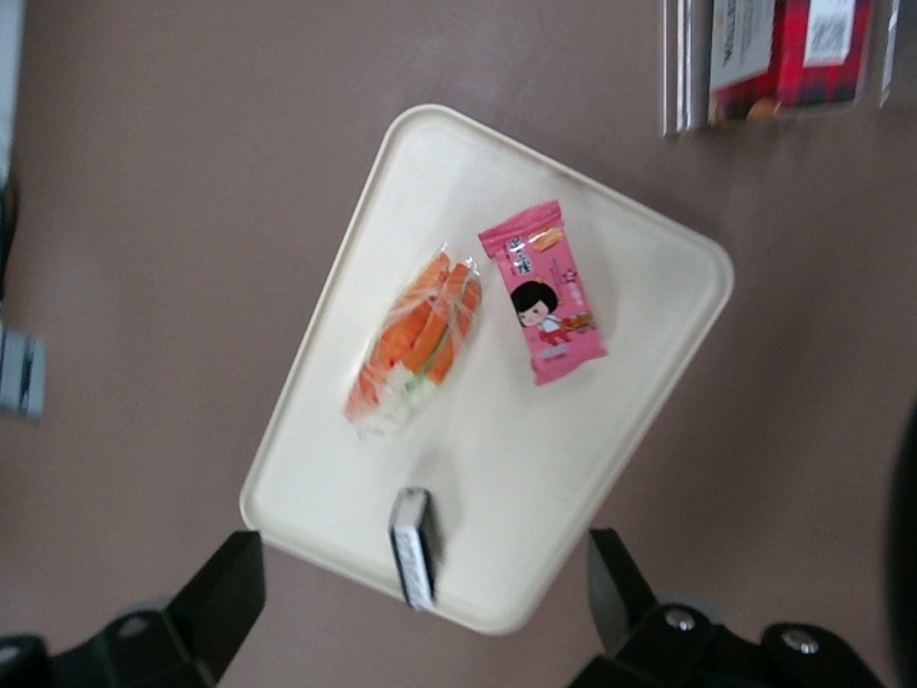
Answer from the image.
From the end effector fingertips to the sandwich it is 7 in.
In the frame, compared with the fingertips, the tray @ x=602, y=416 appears higher.
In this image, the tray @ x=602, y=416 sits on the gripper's right.
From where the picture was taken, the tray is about 17 in away.
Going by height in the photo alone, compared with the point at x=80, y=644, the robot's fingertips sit higher.
